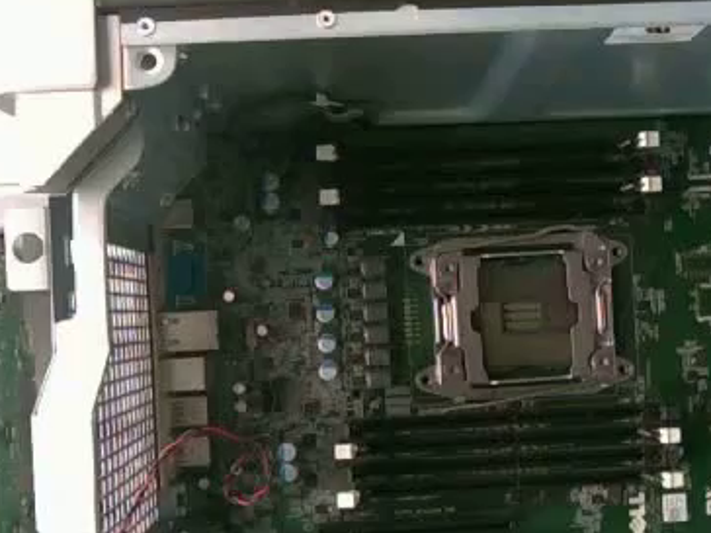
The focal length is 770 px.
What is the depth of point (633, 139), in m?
0.357
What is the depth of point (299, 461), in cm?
35.8
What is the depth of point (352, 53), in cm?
25.7
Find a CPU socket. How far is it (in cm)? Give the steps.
Location: (522, 301)
Edges: (435, 319), (611, 310)
Size in the image = √((611 − 435)² + (319 − 310)²) = 176 px
True size ≈ 8.2 cm
Depth = focal length × true size ÷ size in the image = 770 × 8.2 ÷ 176 = 35.9 cm
